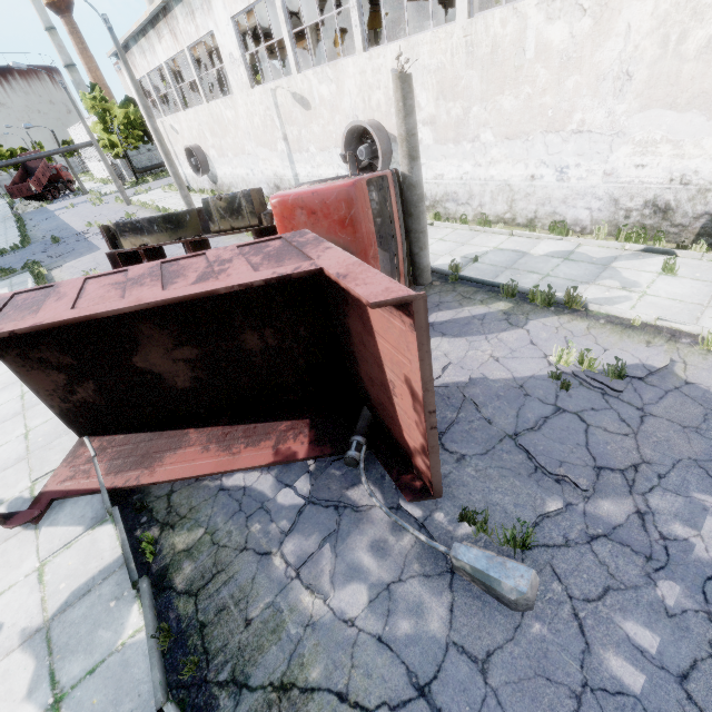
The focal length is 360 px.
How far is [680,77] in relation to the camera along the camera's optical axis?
289 inches

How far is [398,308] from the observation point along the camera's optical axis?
325cm

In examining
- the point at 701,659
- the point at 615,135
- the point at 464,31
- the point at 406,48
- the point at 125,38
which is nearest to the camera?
the point at 701,659

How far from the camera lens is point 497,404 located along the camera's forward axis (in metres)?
5.87

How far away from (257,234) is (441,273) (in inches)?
197

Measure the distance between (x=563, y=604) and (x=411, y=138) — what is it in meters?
8.00

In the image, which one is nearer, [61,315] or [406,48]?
[61,315]

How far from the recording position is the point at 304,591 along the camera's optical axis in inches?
166

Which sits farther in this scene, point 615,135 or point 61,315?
point 615,135

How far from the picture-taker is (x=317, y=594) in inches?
164

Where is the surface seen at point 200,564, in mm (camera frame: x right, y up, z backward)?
(-2059, -2767, -4723)

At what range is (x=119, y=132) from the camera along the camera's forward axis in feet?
138

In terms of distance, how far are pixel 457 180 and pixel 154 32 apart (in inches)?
900

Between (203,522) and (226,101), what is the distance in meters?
22.7

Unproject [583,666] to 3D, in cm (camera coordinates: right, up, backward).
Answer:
(209, -286, -328)

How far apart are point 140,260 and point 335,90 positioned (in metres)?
9.96

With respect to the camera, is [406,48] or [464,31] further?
[406,48]

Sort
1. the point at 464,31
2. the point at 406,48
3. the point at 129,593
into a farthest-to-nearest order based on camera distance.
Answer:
1. the point at 406,48
2. the point at 464,31
3. the point at 129,593

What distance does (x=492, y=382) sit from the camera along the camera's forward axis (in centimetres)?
623

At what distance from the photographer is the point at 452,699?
3275mm

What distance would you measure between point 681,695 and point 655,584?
0.88 m

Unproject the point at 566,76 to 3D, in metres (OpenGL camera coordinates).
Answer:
(5.12, 6.80, -8.65)

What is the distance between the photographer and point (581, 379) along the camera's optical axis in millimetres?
5969
